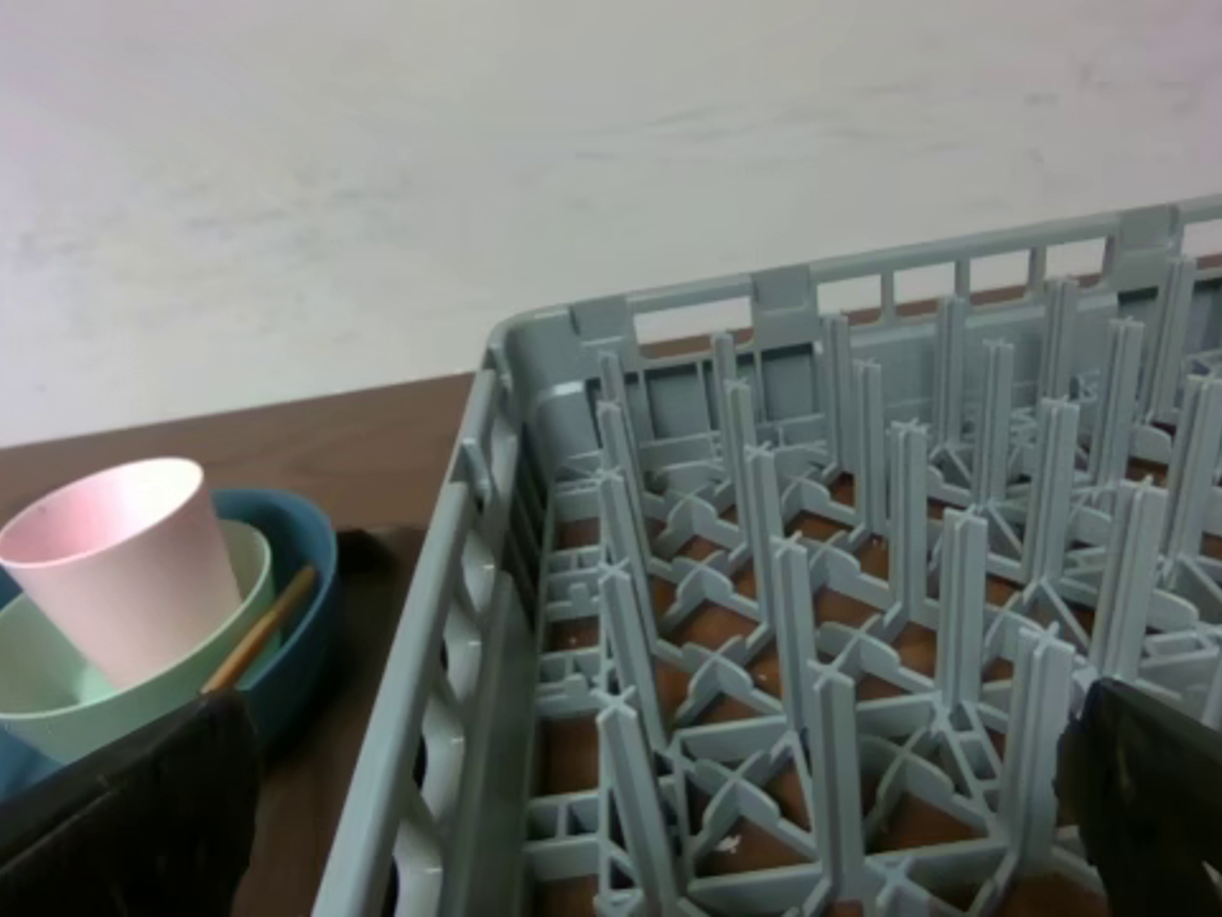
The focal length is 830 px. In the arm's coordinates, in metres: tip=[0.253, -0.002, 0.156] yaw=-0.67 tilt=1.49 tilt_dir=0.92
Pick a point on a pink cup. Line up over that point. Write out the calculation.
Pink cup: pixel (110, 548)
Spot straight below the gripper: below the image
Gap right in the image ~ -0.215 m
Gap up in the image ~ 0.179 m
Image right, in the arm's axes = (cos(yaw), sin(yaw)) = (cos(-0.67), sin(-0.67)) = (0.784, -0.621)
Image up, in the arm's axes = (-sin(yaw), cos(yaw)) = (0.621, 0.784)
Move = gap right * image right + gap up * image up = -0.215 * (0.784, -0.621) + 0.179 * (0.621, 0.784) = (-0.057, 0.274) m
New position = tip + move = (0.253, -0.002) + (-0.057, 0.274) = (0.196, 0.272) m
Distance to move = sqrt((-0.057)**2 + 0.274**2) = 0.280 m
Lined up to begin with (within 0.02 m)? 0.280 >= 0.02, so no
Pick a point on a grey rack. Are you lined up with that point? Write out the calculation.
Grey rack: pixel (1067, 495)
Spot straight below the gripper: below the image
Gap right in the image ~ 0.138 m
Gap up in the image ~ 0.198 m
Image right, in the arm's axes = (cos(yaw), sin(yaw)) = (cos(-0.67), sin(-0.67)) = (0.784, -0.621)
Image up, in the arm's axes = (-sin(yaw), cos(yaw)) = (0.621, 0.784)
Move = gap right * image right + gap up * image up = 0.138 * (0.784, -0.621) + 0.198 * (0.621, 0.784) = (0.231, 0.070) m
New position = tip + move = (0.253, -0.002) + (0.231, 0.070) = (0.484, 0.068) m
Distance to move = sqrt(0.231**2 + 0.070**2) = 0.241 m
Lined up (within 0.02 m)? 0.241 >= 0.02, so no
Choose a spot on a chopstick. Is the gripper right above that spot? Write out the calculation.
Chopstick: pixel (253, 645)
Spot straight below the gripper: below the image
Gap right in the image ~ -0.180 m
Gap up in the image ~ 0.177 m
Image right, in the arm's axes = (cos(yaw), sin(yaw)) = (cos(-0.67), sin(-0.67)) = (0.784, -0.621)
Image up, in the arm's axes = (-sin(yaw), cos(yaw)) = (0.621, 0.784)
Move = gap right * image right + gap up * image up = -0.180 * (0.784, -0.621) + 0.177 * (0.621, 0.784) = (-0.031, 0.251) m
New position = tip + move = (0.253, -0.002) + (-0.031, 0.251) = (0.222, 0.249) m
Distance to move = sqrt((-0.031)**2 + 0.251**2) = 0.253 m
Lined up (within 0.02 m)? 0.253 >= 0.02, so no
